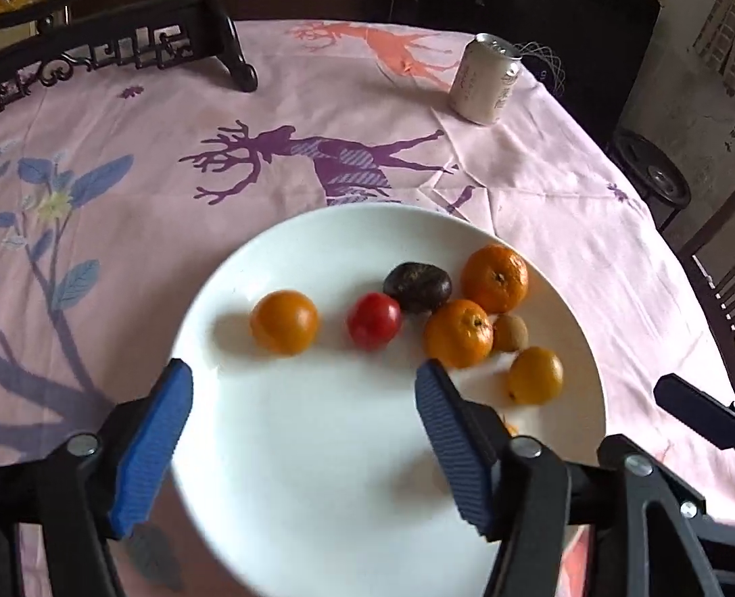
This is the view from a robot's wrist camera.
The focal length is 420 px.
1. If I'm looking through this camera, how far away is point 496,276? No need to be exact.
Approx. 25 centimeters.
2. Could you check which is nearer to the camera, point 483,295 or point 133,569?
Point 133,569.
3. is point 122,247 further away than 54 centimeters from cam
No.
